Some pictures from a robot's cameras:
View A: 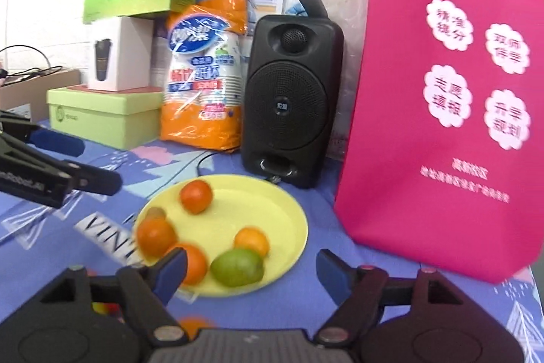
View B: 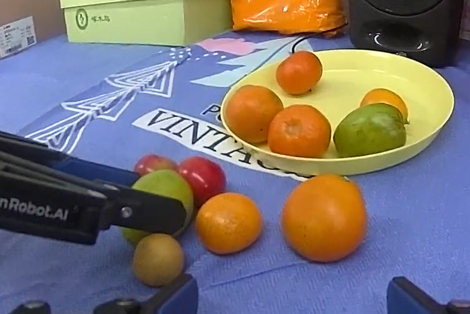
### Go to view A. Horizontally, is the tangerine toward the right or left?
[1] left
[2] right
1

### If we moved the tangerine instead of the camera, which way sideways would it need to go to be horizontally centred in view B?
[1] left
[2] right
1

